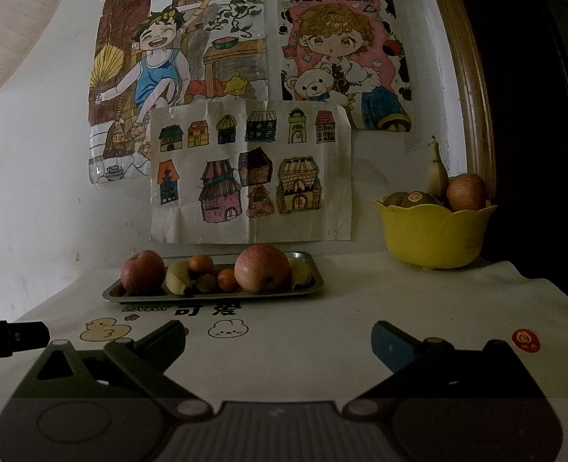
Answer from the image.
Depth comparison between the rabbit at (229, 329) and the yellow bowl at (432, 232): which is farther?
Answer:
yellow bowl
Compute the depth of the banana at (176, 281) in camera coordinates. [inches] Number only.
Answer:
13.3
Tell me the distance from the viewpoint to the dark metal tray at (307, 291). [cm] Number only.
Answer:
34.2
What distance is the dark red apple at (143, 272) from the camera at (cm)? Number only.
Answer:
36.9
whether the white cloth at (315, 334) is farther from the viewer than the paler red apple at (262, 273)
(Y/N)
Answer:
N.
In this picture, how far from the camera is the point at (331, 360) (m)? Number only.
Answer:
0.216
